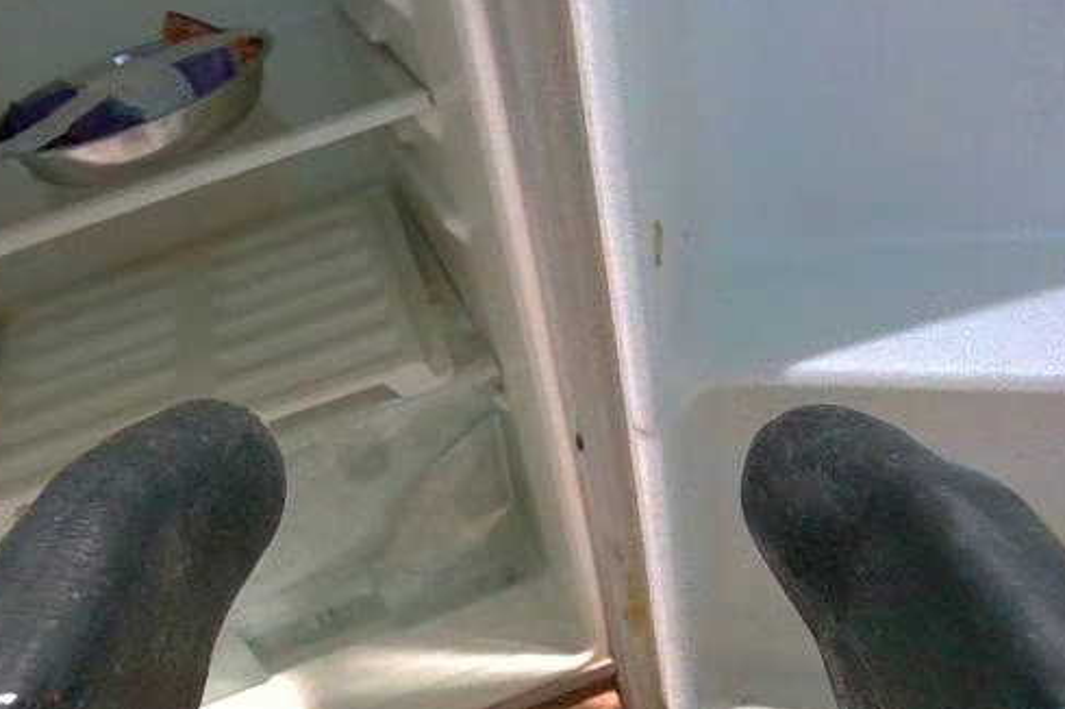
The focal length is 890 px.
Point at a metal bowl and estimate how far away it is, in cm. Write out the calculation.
Location: (129, 88)
Endpoints: (29, 168), (265, 33)
Size in the image = √((265 - 29)² + (168 - 33)²) = 272 px
Physical size ≈ 15.0 cm
Distance from the camera = focal length · physical size / size in the image = 890 · 15.0 / 272 = 49.1 cm
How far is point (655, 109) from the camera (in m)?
0.256
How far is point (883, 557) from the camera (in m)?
0.078
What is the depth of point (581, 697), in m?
0.697
